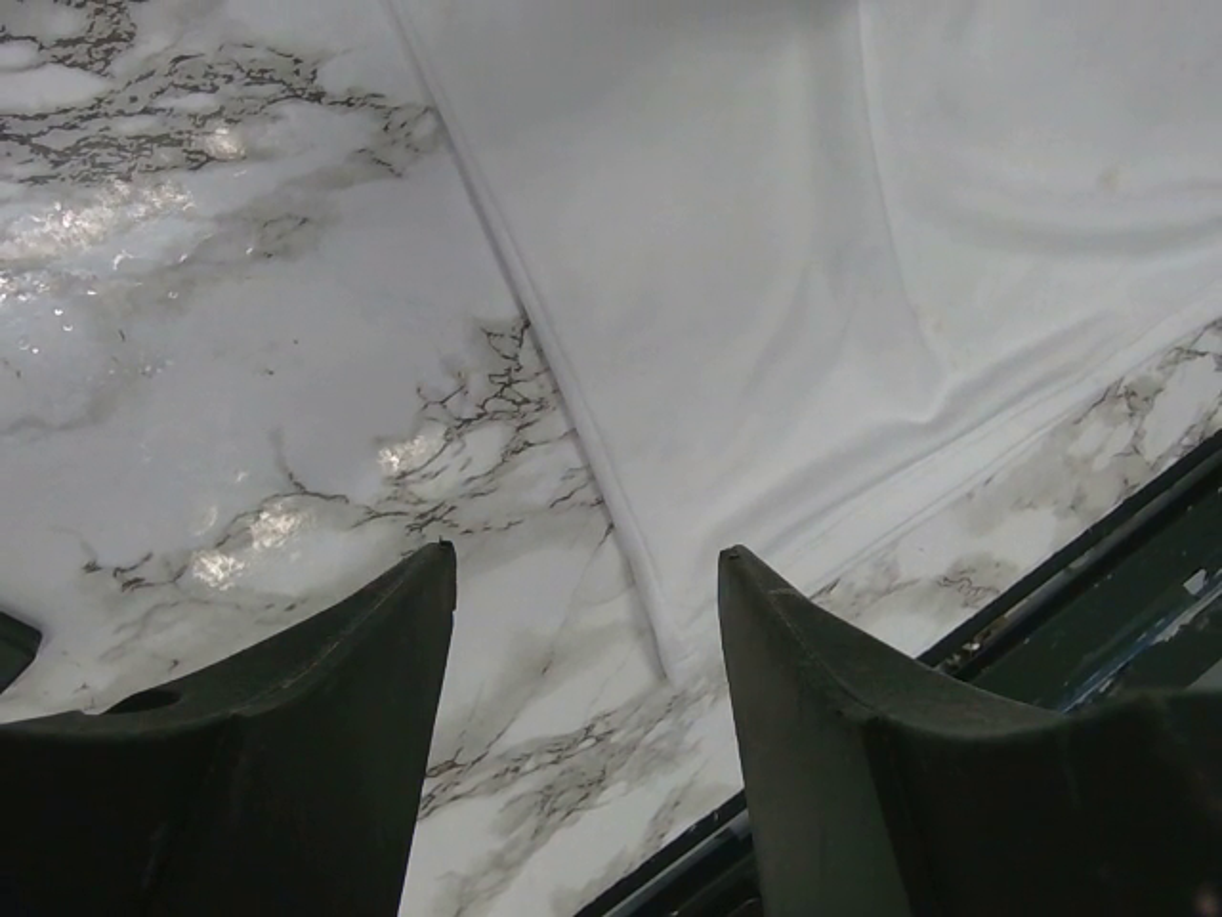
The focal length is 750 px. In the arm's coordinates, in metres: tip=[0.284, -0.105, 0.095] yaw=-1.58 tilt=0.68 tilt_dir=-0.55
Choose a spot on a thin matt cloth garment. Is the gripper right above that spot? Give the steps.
Thin matt cloth garment: at (825, 247)
Going straight down, the gripper lands at: (487, 455)
Gap right in the picture: about 0.112 m
Gap up in the picture: about 0.059 m
Picture right, in the arm's axes = (cos(yaw), sin(yaw)) = (cos(-1.58), sin(-1.58)) = (-0.009, -1.000)
Picture up, in the arm's axes = (-sin(yaw), cos(yaw)) = (1.000, -0.009)
Move = gap right * picture right + gap up * picture up = 0.112 * (-0.009, -1.000) + 0.059 * (1.000, -0.009) = (0.058, -0.113) m
Target = tip + move = (0.284, -0.105) + (0.058, -0.113) = (0.342, -0.218) m
Length of the move = sqrt(0.058^2 + (-0.113)^2) = 0.127 m
Lined up (within 0.02 m)? 0.127 >= 0.02, so no
